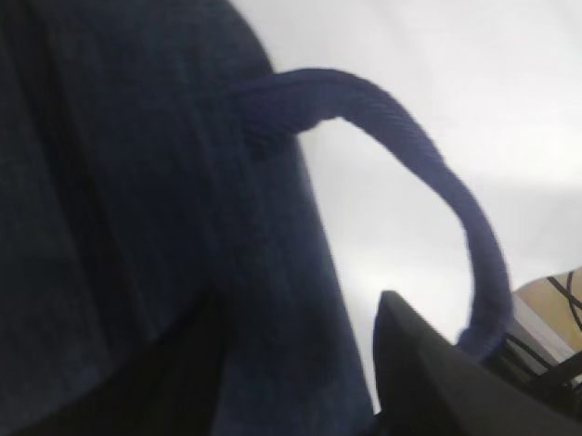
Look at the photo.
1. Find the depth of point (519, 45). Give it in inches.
around 12 in
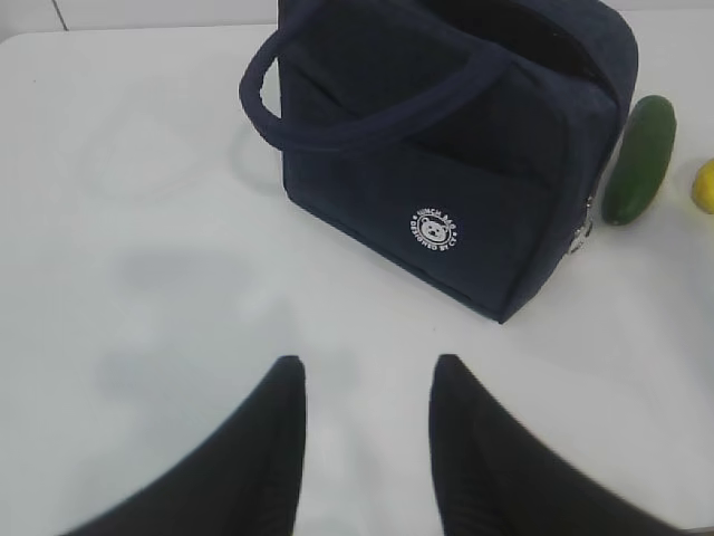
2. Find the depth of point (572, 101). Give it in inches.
around 11 in
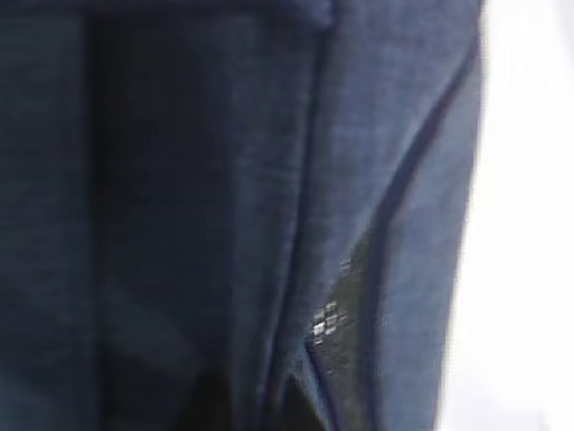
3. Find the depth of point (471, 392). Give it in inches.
around 19 in
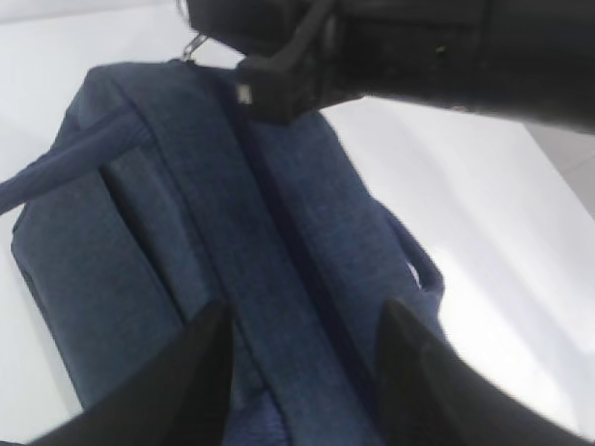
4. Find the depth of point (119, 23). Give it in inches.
around 17 in
